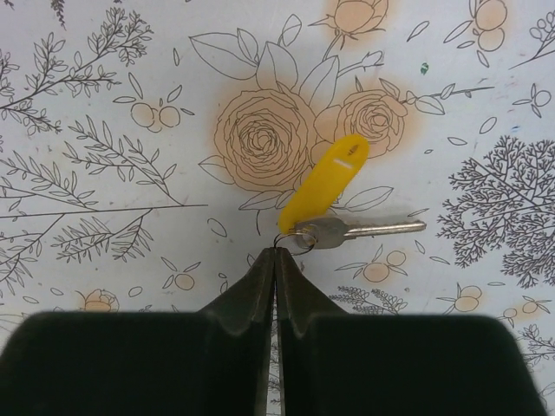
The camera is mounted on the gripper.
[request] What width must the gripper clear to close on the yellow plastic tag in m?
[reply] I'd put it at 0.015 metres.
[request] wondering how long the yellow plastic tag is
Give it in m.
[reply] It's about 0.051 metres long.
[request] Could you estimate how far the plain silver key is from the camera in m?
[reply] 0.143 metres.
